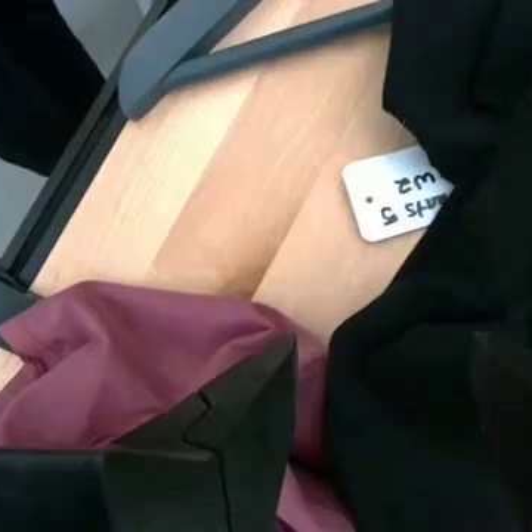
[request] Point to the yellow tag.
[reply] I can't answer that: there isn't a yellow tag in the photo.
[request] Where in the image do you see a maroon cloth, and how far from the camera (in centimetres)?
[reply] (142, 355), 19 cm
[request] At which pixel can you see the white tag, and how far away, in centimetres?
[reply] (396, 192), 20 cm
